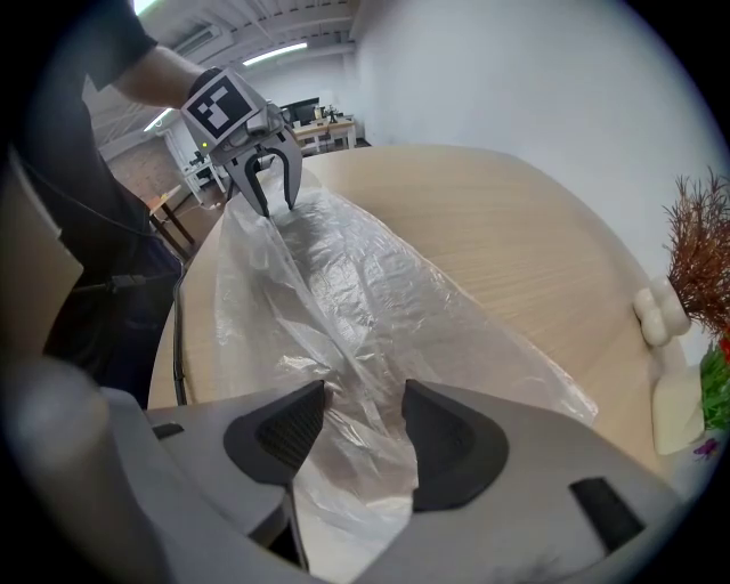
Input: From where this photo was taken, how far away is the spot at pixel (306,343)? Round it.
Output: It's about 12 cm away.
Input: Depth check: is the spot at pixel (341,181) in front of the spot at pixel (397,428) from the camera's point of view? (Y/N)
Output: N
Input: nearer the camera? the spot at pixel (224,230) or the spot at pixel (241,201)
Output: That would be the spot at pixel (224,230).
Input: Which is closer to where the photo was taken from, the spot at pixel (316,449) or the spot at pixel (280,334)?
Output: The nearer one is the spot at pixel (316,449).
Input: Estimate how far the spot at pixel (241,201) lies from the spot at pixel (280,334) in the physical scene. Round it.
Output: About 34 cm apart.
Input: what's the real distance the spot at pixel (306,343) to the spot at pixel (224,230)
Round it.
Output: The distance is about 27 cm.
